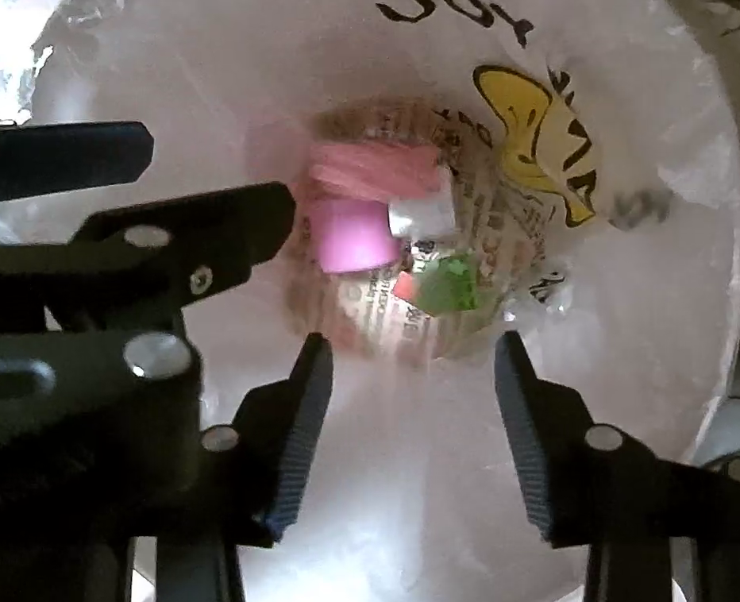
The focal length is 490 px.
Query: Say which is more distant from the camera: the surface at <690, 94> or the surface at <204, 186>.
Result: the surface at <204, 186>
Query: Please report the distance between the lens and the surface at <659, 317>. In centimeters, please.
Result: around 11.8 centimeters
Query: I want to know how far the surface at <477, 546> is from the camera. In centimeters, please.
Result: around 14.9 centimeters
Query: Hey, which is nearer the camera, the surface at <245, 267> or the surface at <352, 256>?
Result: the surface at <245, 267>
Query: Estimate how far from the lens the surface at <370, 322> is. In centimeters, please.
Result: around 38.4 centimeters
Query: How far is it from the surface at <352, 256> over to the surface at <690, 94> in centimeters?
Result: around 27.2 centimeters
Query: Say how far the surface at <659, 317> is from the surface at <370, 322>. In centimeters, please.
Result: around 27.8 centimeters
